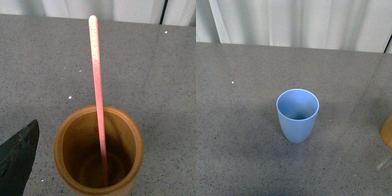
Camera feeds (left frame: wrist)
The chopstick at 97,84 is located 7.6 cm from the end effector's fingertips.
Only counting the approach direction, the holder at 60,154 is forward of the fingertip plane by 4.0 cm.
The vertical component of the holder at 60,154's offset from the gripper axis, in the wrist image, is 7.2 cm down.
